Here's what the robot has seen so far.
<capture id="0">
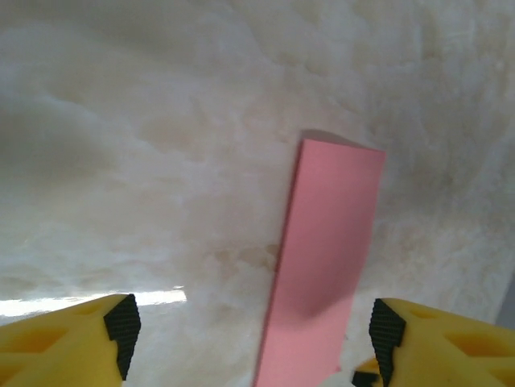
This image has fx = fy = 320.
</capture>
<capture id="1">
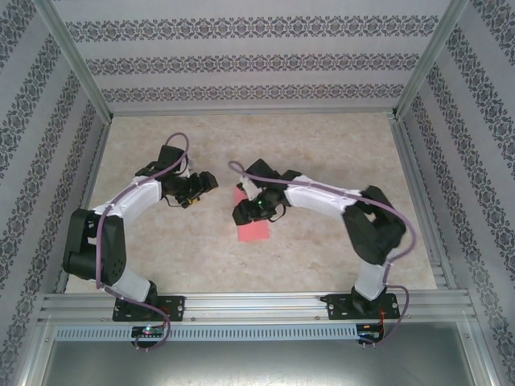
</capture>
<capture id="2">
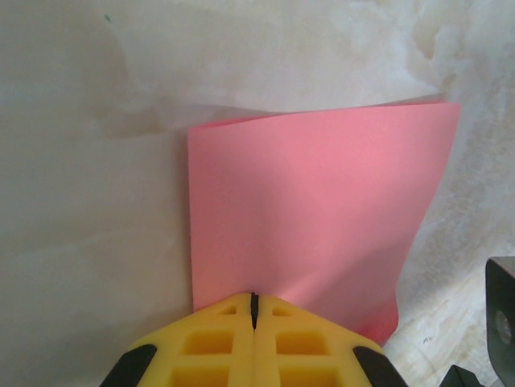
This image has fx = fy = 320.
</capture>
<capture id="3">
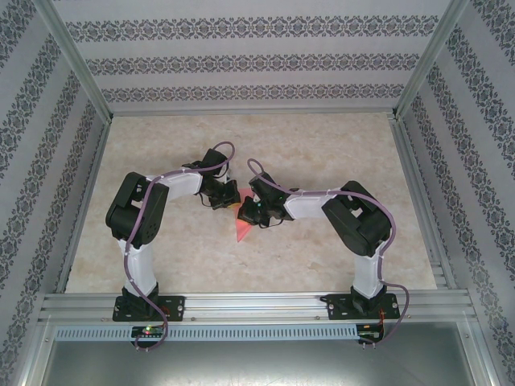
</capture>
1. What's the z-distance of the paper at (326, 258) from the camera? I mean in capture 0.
9.5 inches.
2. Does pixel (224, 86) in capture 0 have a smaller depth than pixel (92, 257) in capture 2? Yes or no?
No.
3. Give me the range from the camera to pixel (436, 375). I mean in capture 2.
9.9 inches.
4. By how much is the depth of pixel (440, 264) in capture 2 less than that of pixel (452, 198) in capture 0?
7.0 inches.
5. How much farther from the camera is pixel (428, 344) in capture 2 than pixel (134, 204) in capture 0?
2.5 inches.
